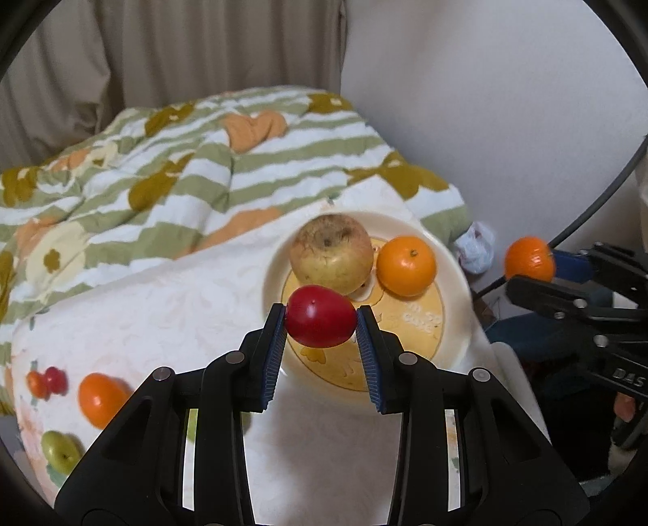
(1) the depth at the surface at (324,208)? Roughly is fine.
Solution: Somewhere near 31 cm.
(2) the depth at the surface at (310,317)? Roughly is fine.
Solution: Somewhere near 10 cm.
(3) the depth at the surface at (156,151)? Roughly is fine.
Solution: Somewhere near 62 cm.
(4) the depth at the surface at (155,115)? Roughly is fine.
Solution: Somewhere near 75 cm.
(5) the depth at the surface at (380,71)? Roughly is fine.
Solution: Somewhere near 80 cm.
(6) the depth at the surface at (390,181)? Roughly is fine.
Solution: Somewhere near 49 cm.
